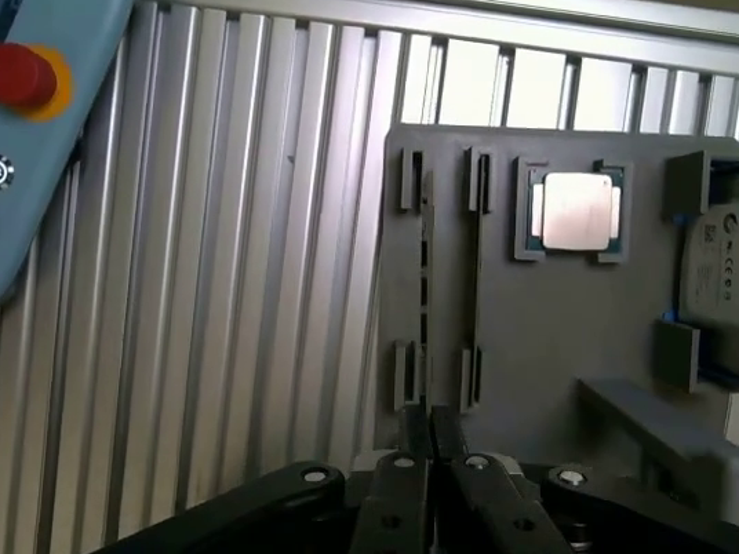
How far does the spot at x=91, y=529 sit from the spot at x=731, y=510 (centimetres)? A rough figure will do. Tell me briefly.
approx 33 centimeters
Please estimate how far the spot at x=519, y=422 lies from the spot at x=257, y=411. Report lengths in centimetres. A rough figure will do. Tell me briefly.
Roughly 15 centimeters in a straight line.
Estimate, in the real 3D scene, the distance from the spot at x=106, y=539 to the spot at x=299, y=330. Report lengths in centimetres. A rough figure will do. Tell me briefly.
They're about 17 centimeters apart.
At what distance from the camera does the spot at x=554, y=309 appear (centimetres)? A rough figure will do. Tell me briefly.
Maybe 31 centimeters.
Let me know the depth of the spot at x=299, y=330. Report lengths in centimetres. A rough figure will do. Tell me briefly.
32 centimeters or so.
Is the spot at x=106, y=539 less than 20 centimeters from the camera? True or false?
false
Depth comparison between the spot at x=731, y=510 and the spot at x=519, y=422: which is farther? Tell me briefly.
the spot at x=519, y=422
